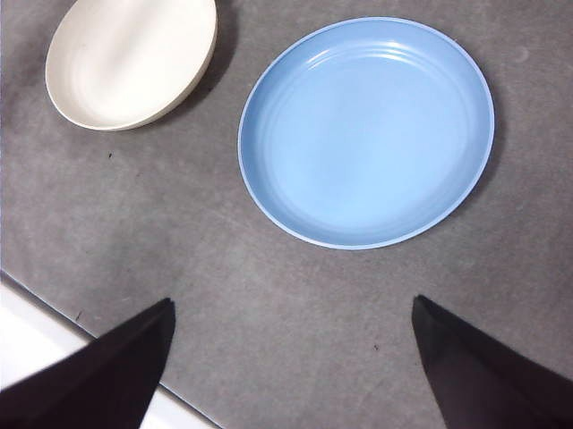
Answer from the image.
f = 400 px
Aligning the claw with the blue plate seen at x=368, y=130 in the tool frame takes 62 mm right and 15 mm up.
To grasp the white plate seen at x=132, y=62, the jaws have to slide left.
The along-axis distance from the fingertips to the blue plate seen at x=368, y=130 works out to 236 mm.
The along-axis distance from the fingertips to the white plate seen at x=132, y=62 works out to 341 mm.
